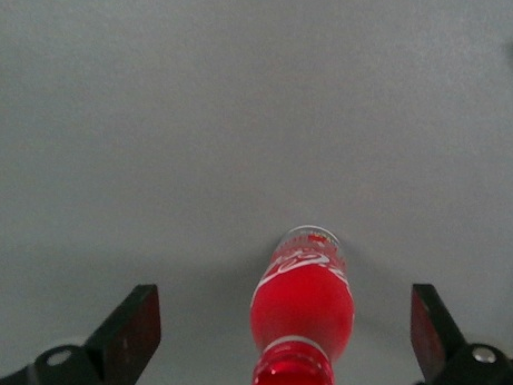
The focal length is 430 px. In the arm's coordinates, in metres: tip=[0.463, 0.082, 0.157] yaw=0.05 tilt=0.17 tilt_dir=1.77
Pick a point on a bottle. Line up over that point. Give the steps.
Bottle: pixel (303, 307)
Going straight down, the gripper lands at: (296, 243)
Error right in the image ≈ 0.006 m
Error up in the image ≈ -0.016 m
Image right, in the arm's axes = (cos(yaw), sin(yaw)) = (cos(0.05), sin(0.05)) = (0.999, 0.050)
Image up, in the arm's axes = (-sin(yaw), cos(yaw)) = (-0.050, 0.999)
Move = error right × image right + error up × image up = 0.006 × (0.999, 0.050) + (-0.016) × (-0.050, 0.999) = (0.007, -0.016) m
Target = tip + move = (0.463, 0.082) + (0.007, -0.016) = (0.470, 0.066) m
Length of the move = √(0.007² + (-0.016)²) = 0.017 m
Already lined up (within 0.02 m)? 0.017 < 0.02, so yes
